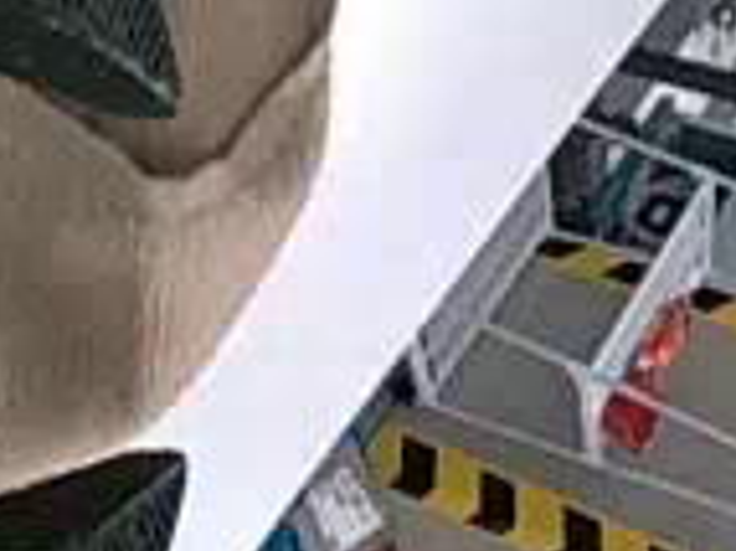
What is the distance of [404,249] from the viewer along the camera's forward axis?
1.721ft

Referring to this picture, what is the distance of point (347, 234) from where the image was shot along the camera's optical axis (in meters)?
0.478

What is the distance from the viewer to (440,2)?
1.576 ft

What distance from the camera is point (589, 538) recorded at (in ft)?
6.981

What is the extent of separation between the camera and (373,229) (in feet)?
1.625

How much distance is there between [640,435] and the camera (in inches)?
80.90

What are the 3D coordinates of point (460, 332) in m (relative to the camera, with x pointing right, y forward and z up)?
(0.202, 2.370, -0.120)

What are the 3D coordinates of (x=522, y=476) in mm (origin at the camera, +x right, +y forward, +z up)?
(313, 2226, -403)

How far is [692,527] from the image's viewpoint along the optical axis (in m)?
2.079

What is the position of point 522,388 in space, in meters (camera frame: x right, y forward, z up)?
(0.328, 2.335, -0.238)

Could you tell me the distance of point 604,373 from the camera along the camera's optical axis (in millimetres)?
1962

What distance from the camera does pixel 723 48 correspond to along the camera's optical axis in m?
3.417
